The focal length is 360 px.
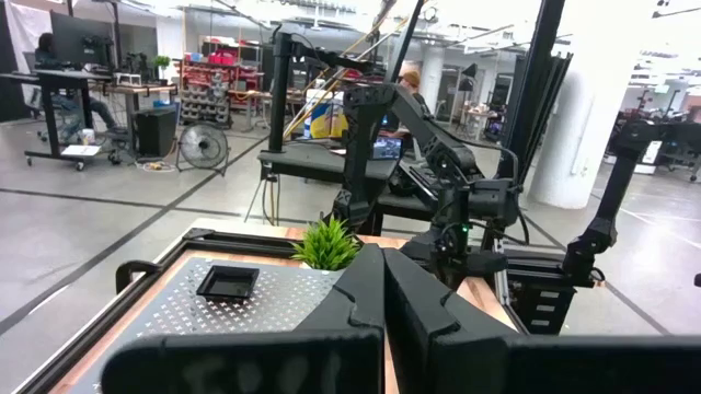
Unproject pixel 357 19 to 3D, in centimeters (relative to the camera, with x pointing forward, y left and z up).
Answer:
(365.1, -4.1, 187.9)

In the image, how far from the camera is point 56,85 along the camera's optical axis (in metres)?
3.534

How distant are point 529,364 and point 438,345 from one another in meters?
0.023

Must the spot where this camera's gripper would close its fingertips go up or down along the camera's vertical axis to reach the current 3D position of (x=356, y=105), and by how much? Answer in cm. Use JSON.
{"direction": "up", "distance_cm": 20.0}

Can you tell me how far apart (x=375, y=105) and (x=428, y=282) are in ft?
2.045

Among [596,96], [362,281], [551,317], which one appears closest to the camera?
[362,281]

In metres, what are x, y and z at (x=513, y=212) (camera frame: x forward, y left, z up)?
(0.516, -0.233, -0.018)

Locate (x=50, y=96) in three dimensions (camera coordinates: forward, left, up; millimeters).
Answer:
(3448, 2976, 1021)

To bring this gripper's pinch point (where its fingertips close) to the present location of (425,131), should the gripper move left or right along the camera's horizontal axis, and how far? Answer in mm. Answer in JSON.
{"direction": "right", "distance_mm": 116}

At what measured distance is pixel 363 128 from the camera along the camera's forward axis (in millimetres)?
688

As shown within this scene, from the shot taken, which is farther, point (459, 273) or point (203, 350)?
point (459, 273)

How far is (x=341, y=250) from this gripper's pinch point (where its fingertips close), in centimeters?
51.5

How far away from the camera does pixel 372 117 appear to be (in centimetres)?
67.2

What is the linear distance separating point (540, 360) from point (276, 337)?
2.8 cm

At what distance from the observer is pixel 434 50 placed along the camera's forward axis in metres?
3.599

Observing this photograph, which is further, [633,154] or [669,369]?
[633,154]

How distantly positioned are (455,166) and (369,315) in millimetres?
523

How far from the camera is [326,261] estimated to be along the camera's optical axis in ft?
2.003

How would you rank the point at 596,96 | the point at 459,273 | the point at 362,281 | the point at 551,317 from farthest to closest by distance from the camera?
the point at 596,96, the point at 551,317, the point at 459,273, the point at 362,281

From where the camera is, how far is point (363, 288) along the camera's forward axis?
0.251 feet

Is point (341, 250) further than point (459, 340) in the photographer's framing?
Yes

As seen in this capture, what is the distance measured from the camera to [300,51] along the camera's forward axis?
1.003 metres

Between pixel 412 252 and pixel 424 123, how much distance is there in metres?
0.227

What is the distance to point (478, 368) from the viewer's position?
1.75 inches

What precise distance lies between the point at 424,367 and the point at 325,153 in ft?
3.593

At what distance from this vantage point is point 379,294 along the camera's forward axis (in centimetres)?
7.3

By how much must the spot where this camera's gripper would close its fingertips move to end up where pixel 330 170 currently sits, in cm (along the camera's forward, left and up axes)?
(91.5, 7.7, 10.7)
